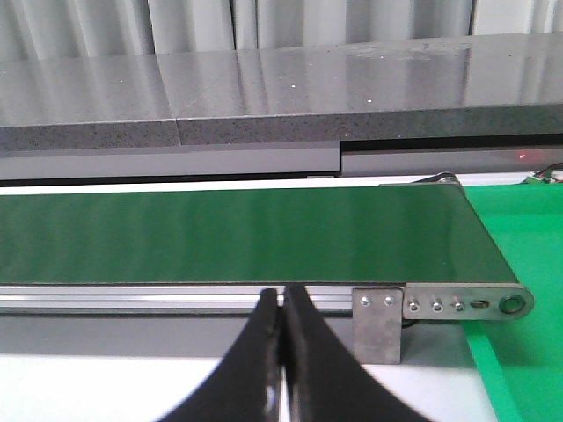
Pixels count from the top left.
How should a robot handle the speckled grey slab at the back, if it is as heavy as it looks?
Leave it in place; avoid bumping it.
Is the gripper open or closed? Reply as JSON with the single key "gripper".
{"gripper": "closed"}
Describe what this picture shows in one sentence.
A dark, blurred, pointed gripper tip reaches in from the bottom over a white surface, facing a dark green panel with a metal rail along its front, a speckled grey slab behind it and a bright green area to the right.
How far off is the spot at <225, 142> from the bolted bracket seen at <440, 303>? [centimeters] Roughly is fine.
Straight line: 39 cm.
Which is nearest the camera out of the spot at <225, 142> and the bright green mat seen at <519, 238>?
Closer: the bright green mat seen at <519, 238>
